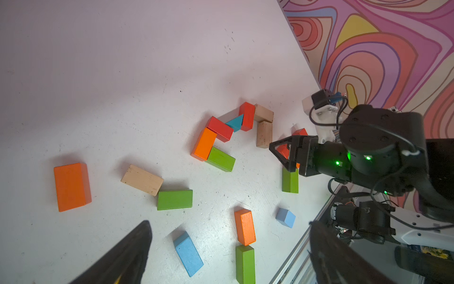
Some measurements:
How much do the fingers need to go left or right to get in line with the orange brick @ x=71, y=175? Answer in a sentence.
The horizontal offset in the image from the tool tip to the orange brick @ x=71, y=175 is 22.6 cm left.
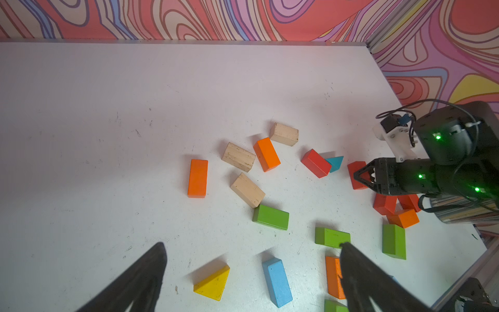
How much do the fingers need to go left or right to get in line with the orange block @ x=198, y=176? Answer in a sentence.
The horizontal offset in the image from the tool tip to the orange block @ x=198, y=176 is 9.0 cm left.
